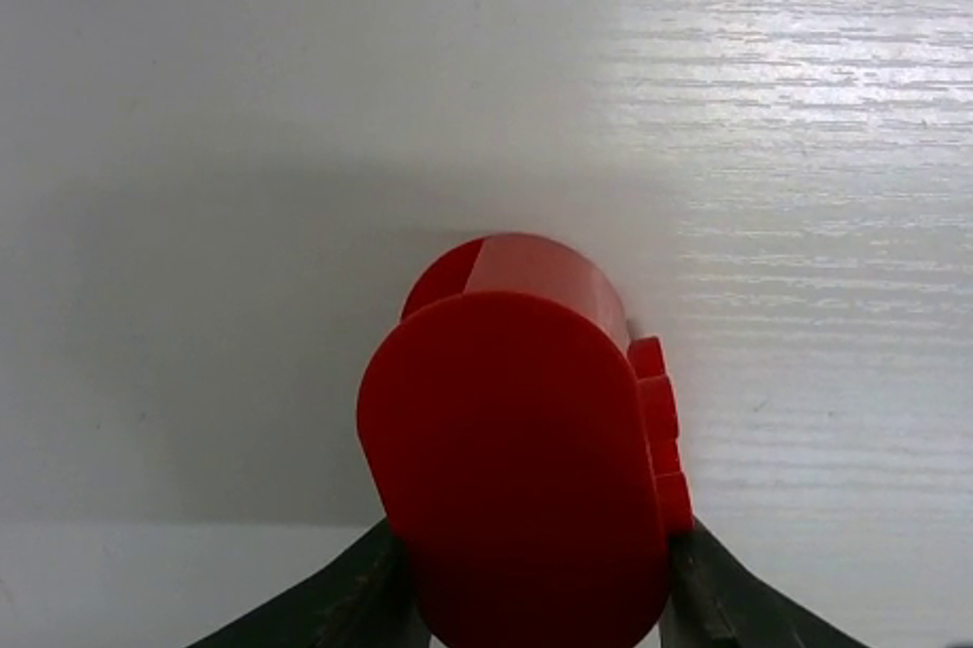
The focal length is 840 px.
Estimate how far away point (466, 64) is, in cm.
12.1
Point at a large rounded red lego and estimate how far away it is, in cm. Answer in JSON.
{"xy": [517, 428], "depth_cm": 11.3}
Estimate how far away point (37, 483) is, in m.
0.145
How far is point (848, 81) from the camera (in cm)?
12.6
